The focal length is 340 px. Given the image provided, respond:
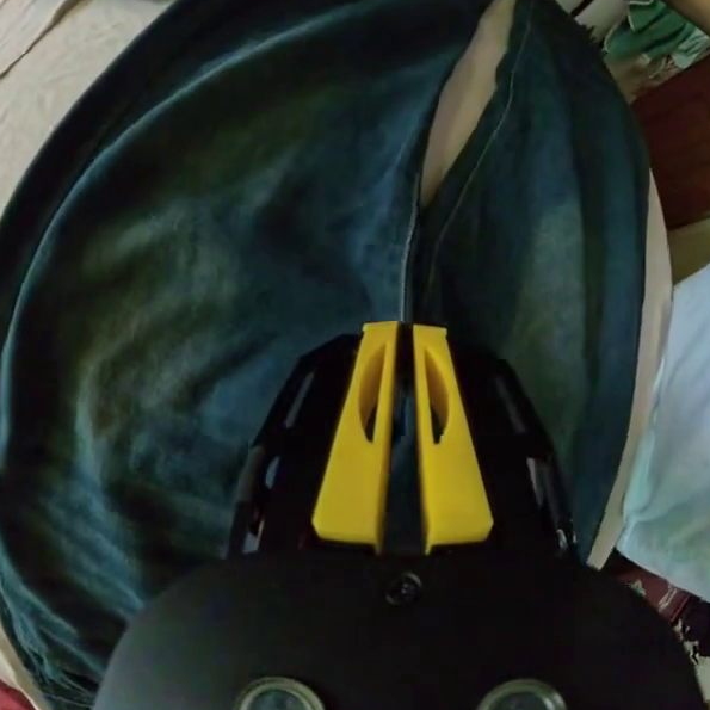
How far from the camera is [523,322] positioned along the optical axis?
0.707 feet

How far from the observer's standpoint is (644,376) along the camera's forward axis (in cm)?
25.4

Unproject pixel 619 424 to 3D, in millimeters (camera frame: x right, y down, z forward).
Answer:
(241, 70, 245)

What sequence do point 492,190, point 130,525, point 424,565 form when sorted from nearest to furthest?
point 424,565, point 130,525, point 492,190

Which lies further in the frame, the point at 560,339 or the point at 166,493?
the point at 560,339

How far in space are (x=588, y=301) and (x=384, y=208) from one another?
0.179 m

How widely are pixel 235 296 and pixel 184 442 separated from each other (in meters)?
0.081

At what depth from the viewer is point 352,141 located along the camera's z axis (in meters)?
0.191

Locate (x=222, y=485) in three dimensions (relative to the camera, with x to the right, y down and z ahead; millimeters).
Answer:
(-72, 69, 168)

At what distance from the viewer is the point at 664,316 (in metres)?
0.262

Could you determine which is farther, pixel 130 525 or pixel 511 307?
pixel 511 307

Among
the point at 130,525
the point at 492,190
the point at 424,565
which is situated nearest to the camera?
the point at 424,565

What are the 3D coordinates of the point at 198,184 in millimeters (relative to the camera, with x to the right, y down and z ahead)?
(-94, -96, 171)

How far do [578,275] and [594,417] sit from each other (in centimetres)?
12.2

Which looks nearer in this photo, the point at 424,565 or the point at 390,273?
the point at 424,565

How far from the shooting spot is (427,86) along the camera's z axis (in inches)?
7.79

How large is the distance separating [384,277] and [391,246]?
20 millimetres

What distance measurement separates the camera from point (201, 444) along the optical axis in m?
0.166

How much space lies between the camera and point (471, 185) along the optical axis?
20.7 cm

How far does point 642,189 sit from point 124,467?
0.509 m

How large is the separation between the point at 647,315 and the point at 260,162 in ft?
1.218

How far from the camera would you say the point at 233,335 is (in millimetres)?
175

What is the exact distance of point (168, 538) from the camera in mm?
157
